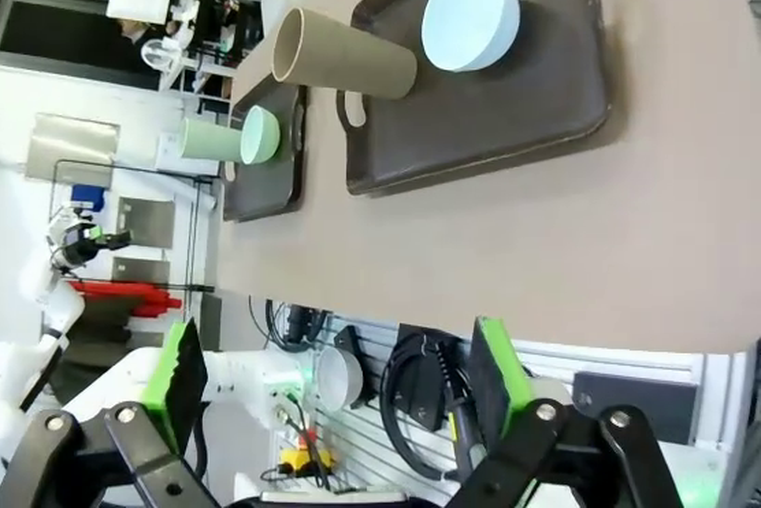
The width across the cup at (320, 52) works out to 7 centimetres.
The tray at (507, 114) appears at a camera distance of 46 centimetres.
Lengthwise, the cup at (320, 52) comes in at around 17 centimetres.
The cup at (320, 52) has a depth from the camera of 52 centimetres.
